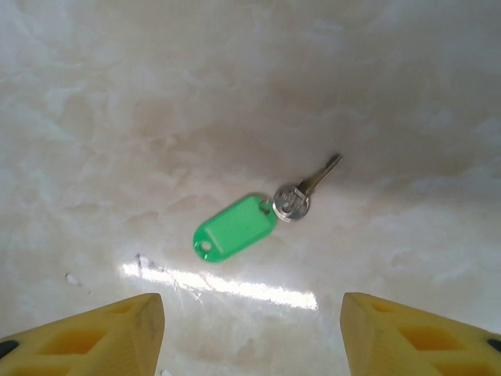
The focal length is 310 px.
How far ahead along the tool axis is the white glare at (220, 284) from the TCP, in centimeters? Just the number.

6.2

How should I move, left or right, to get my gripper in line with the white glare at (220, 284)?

left

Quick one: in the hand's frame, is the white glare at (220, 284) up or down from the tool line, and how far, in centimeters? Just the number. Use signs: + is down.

4.7

